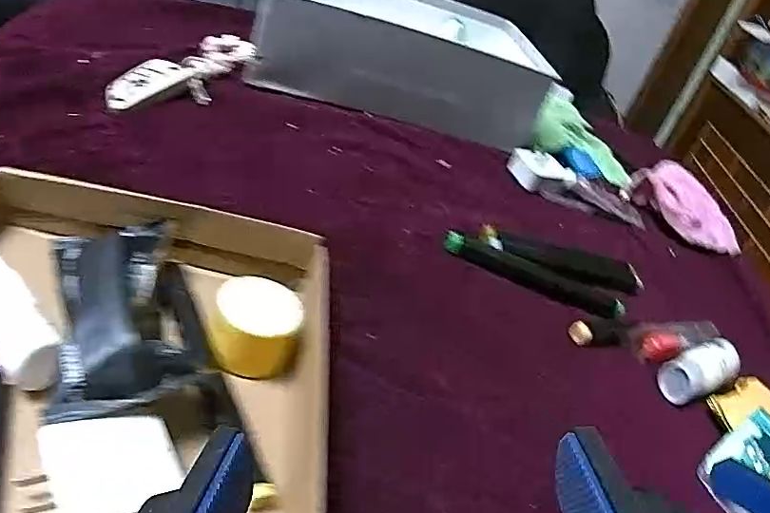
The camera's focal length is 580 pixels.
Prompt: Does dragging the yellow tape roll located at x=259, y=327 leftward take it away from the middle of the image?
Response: yes

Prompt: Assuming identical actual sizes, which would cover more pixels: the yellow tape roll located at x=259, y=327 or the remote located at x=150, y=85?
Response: the yellow tape roll

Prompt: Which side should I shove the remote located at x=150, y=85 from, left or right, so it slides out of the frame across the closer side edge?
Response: right

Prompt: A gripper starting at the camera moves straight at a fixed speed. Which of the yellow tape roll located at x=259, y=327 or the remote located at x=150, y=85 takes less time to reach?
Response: the yellow tape roll

